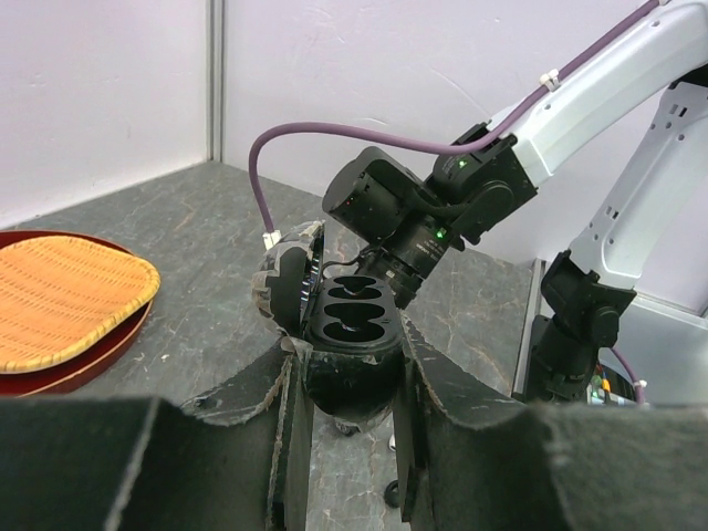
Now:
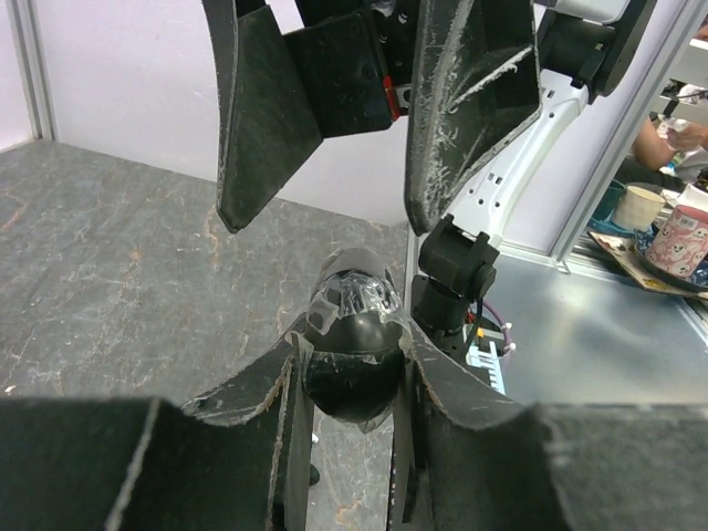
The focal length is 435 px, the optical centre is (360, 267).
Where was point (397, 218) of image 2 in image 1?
[524, 257]
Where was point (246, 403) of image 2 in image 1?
on the gripper
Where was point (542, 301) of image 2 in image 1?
[689, 365]
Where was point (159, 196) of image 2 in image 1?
[299, 214]
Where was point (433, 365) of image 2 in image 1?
on the gripper
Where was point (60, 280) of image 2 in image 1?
[212, 275]
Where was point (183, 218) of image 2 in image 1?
hidden
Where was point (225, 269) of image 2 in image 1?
hidden
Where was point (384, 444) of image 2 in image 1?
hidden
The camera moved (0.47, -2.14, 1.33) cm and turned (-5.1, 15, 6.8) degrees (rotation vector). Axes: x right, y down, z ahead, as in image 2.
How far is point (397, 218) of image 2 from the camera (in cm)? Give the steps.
Same point in image 1: (524, 257)
Lens distortion: small
Corrected for the turn = (524, 257) rotated by (5.1, -15, -6.8) degrees = (400, 208)
Parallax in y = 208 - 218 = -10 px
Pixels from centre = 208 - 267 = -59 px
Depth = (focal length * move down - pixels from centre * move ahead) / parallax = (435 * (-2.14) - (-59) * 1.33) / (-10) = (-930.9 - (-78.47)) / (-10) = -852.43 / (-10) = 85.2 cm
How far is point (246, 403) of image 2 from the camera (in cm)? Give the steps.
Same point in image 1: it moves with the camera, so can't triangulate
Estimated depth ~ 7.6 cm
